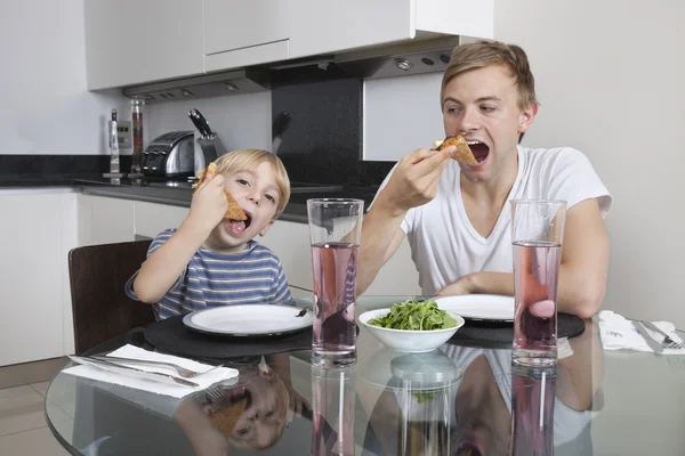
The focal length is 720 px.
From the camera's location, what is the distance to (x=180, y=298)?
1.65 metres

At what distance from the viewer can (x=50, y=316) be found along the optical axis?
141 inches

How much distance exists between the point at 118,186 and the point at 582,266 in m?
2.47

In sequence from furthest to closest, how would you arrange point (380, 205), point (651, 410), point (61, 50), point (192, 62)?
point (61, 50), point (192, 62), point (380, 205), point (651, 410)

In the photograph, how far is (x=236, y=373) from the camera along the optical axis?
3.01 ft

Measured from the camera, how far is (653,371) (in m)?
0.99

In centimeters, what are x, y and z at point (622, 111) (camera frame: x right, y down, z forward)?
(75, -31, 192)

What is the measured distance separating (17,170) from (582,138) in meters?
3.27

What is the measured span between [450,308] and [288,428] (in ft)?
1.84

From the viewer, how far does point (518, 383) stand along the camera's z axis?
0.89 meters

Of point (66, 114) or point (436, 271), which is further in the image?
point (66, 114)

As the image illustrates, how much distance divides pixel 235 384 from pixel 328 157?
2.22 m

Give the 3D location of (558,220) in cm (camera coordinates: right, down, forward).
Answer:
(28, -1, 92)

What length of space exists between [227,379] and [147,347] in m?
0.19

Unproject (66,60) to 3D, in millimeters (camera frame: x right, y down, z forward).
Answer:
(-1594, -967, 4156)

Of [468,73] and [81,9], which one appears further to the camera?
[81,9]

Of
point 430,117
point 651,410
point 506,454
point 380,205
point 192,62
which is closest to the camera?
point 506,454

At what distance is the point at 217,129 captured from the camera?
382cm

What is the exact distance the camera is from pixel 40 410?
304cm

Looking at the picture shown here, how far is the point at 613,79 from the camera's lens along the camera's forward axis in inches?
76.0

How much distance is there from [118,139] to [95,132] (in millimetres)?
140

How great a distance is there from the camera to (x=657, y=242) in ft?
6.16

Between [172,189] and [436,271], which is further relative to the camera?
[172,189]
